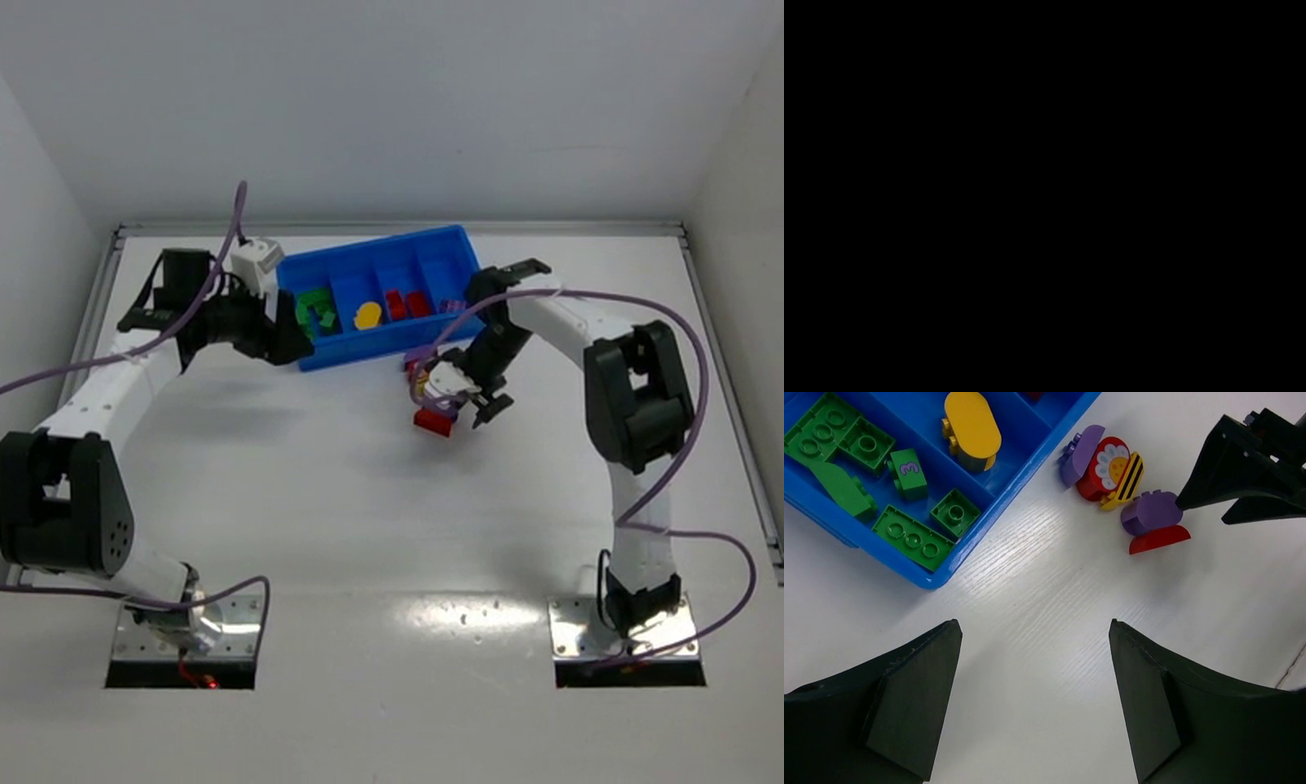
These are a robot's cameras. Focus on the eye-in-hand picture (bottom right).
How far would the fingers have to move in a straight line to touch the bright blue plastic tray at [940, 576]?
9.6 cm
